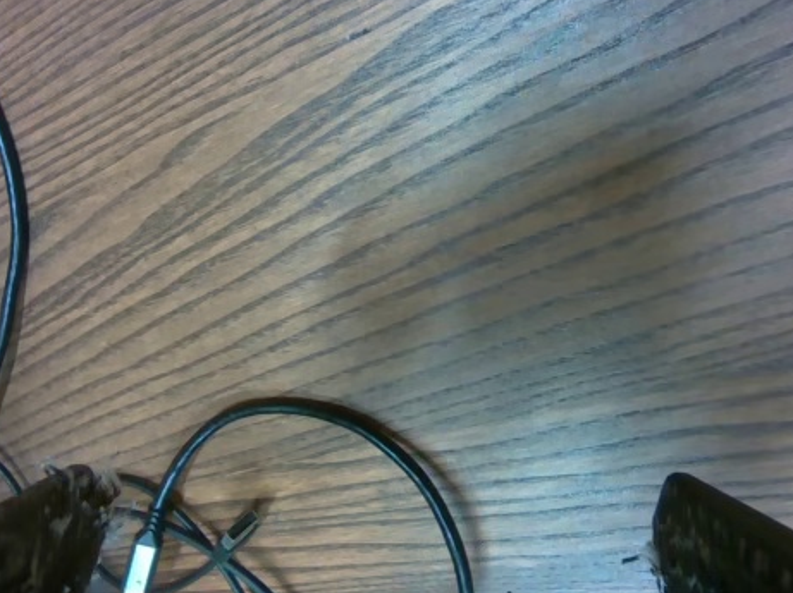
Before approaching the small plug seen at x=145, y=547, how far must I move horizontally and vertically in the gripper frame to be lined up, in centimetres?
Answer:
10 centimetres to the left; 12 centimetres down
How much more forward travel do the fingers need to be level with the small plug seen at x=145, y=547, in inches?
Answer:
approximately 4 inches
